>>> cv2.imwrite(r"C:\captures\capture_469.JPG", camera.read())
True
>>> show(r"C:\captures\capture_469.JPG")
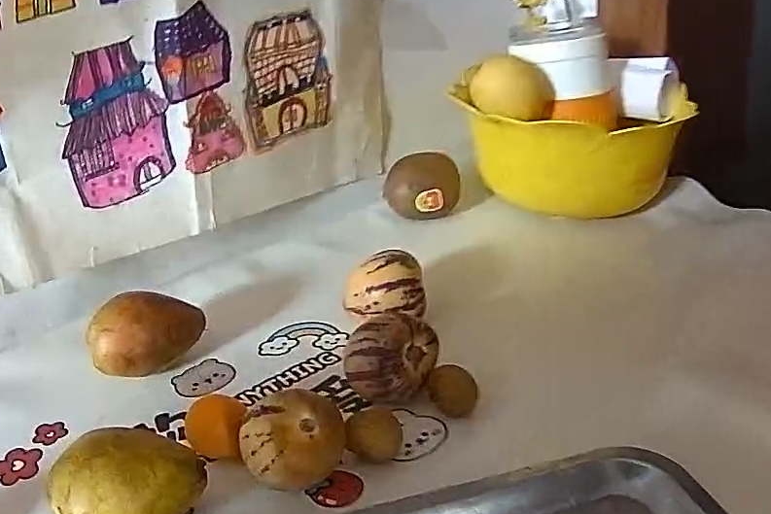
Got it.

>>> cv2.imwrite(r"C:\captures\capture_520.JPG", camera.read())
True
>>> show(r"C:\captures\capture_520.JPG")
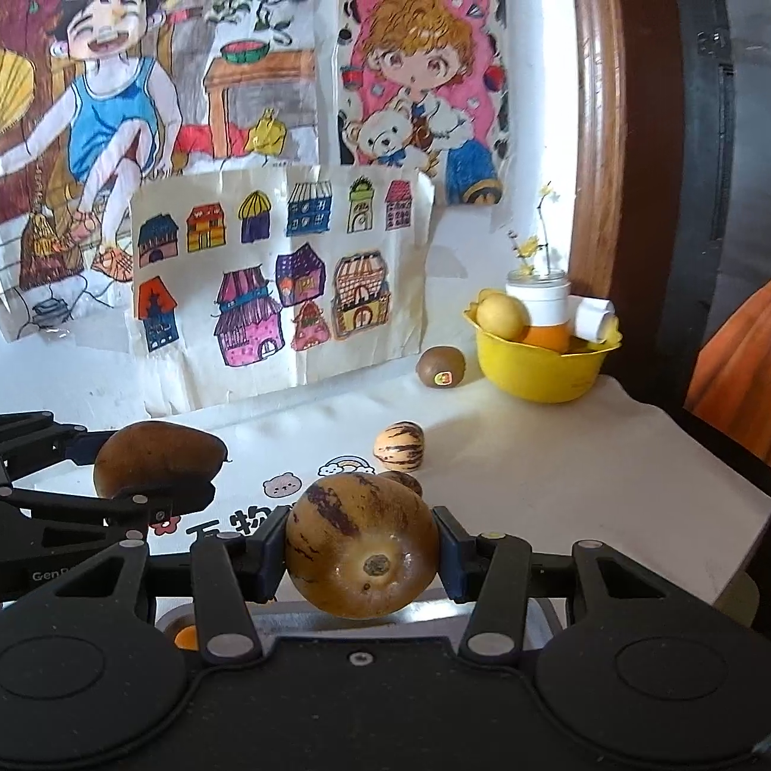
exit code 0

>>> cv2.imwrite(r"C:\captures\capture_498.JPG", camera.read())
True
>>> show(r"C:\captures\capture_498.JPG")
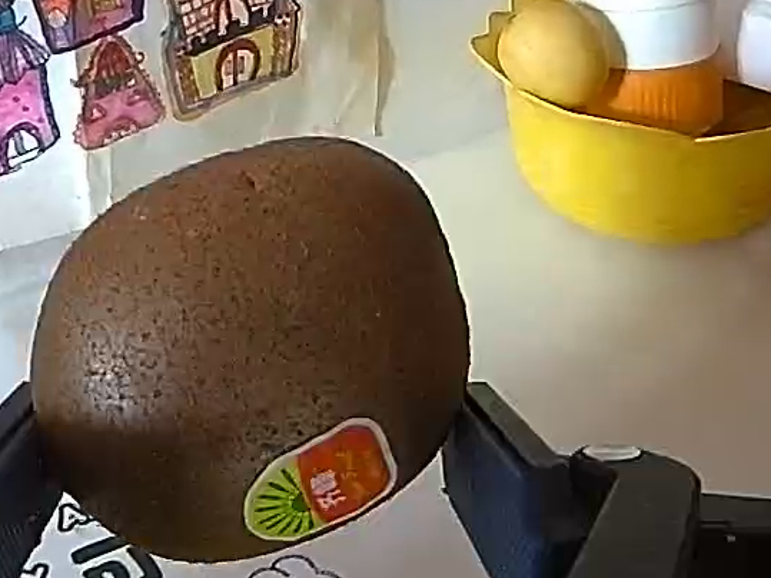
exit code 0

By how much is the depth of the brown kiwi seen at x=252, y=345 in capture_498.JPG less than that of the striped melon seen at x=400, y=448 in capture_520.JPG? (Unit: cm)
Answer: 31.7 centimetres
